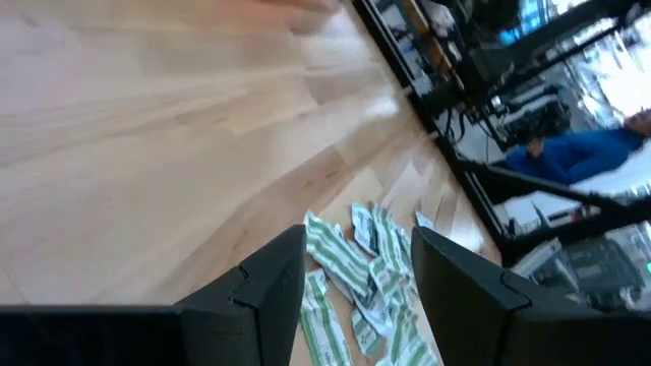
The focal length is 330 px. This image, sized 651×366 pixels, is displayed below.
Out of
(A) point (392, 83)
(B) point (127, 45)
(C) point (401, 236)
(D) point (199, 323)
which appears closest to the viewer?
(D) point (199, 323)

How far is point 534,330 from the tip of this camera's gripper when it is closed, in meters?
0.063

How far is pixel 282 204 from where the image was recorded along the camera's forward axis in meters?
0.254

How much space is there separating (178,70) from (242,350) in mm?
230

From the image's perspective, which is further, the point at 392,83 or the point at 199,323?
the point at 392,83

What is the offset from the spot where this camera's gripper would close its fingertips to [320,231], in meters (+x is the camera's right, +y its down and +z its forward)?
(-0.016, 0.018, 0.159)

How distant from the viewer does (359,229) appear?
0.317 m

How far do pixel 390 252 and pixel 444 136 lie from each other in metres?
0.433

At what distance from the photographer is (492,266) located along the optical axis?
7.4cm

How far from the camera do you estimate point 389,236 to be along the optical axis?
1.148ft

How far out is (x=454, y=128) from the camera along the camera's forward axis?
705mm

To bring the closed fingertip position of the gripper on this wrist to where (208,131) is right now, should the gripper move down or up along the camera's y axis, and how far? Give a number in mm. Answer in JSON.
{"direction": "up", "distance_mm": 57}

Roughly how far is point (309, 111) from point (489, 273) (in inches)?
11.81

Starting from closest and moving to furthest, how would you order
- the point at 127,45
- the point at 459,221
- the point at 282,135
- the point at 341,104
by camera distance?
the point at 127,45 < the point at 282,135 < the point at 341,104 < the point at 459,221

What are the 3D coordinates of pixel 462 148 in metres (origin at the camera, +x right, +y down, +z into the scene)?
(0.292, -0.080, 0.714)

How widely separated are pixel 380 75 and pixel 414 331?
0.458 metres

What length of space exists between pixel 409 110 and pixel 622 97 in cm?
407.4

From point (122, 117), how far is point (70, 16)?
0.214 ft

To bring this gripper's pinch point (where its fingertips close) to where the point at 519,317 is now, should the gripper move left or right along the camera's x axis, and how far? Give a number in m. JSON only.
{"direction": "right", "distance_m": 0.021}

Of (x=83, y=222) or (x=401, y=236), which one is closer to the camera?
(x=83, y=222)

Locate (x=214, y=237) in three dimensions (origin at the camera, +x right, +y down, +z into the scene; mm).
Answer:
(-68, 31, 196)

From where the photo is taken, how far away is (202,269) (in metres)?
0.182

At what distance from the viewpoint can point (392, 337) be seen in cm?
28.4

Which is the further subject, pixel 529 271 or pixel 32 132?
pixel 529 271

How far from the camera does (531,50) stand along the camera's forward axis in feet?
1.902

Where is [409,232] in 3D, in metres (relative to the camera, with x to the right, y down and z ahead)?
(0.101, 0.058, 0.409)

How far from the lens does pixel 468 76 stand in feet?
2.080
